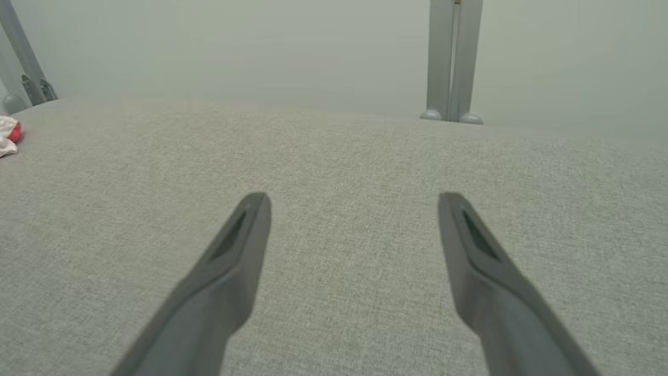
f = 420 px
The surface at 583,54 and the surface at 665,286 differ in depth, and the closer of them is the surface at 665,286.
The surface at 35,114 and the surface at 461,102 differ in depth, and the closer of them is the surface at 35,114.
The surface at 628,38 and the surface at 23,44 differ in depth, and the closer of them is the surface at 628,38.
The surface at 385,56 sits 69.7 centimetres from the camera.
The surface at 35,114 and the surface at 583,54 are 74.7 centimetres apart.
